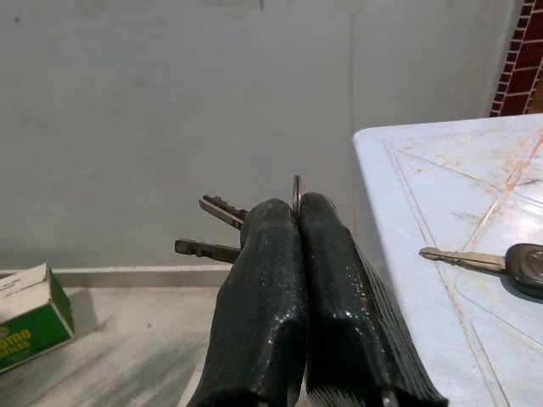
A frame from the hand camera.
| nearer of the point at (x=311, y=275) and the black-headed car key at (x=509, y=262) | The point at (x=311, y=275). |
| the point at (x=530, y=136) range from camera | 311mm. |
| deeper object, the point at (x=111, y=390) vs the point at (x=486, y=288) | The point at (x=111, y=390). |
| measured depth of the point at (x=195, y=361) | 939mm. |
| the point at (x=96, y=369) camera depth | 960mm. |
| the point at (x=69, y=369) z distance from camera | 973mm. |
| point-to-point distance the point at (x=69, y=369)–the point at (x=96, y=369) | 82mm. |
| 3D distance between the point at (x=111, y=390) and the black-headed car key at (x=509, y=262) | 1025mm. |
